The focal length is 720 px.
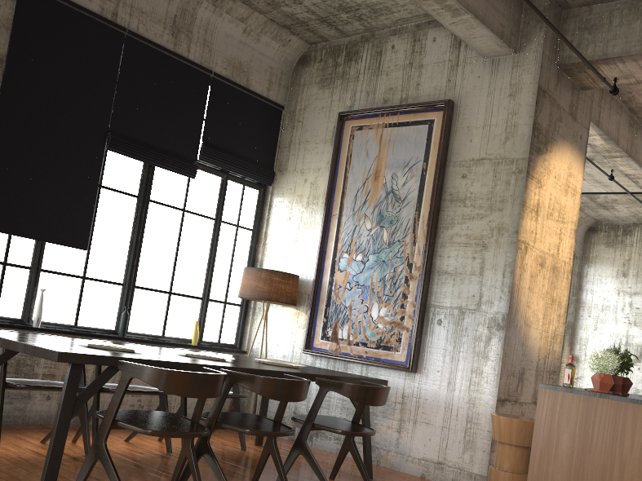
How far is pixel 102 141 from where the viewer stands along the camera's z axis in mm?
8041

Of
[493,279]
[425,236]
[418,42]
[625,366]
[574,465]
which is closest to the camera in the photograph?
[574,465]

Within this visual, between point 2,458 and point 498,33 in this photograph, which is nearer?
point 2,458

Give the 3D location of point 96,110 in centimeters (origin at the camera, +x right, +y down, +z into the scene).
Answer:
(-244, -141, 798)

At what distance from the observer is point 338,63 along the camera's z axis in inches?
382

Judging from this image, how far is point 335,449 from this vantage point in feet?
27.8

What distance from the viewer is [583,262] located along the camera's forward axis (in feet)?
60.3

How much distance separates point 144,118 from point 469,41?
147 inches

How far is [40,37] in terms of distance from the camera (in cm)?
749

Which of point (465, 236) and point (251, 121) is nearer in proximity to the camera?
point (465, 236)

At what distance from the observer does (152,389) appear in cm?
697

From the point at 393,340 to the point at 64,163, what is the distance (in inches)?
160

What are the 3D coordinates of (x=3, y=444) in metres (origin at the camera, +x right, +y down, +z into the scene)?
(-2.77, 1.78, 6.24)

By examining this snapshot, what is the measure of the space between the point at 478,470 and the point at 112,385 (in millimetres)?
3768

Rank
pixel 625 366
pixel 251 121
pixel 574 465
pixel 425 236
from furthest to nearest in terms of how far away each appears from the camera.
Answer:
1. pixel 251 121
2. pixel 425 236
3. pixel 625 366
4. pixel 574 465

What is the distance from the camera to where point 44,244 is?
761cm

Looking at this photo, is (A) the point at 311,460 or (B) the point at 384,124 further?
(B) the point at 384,124

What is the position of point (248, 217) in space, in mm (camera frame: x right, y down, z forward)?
(-981, -311, 9821)

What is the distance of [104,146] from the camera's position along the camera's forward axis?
8.05 meters

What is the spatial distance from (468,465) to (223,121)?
515cm

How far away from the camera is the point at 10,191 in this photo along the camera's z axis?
7.27 meters

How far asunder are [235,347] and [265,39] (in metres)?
4.11

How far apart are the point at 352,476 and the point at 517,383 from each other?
203cm
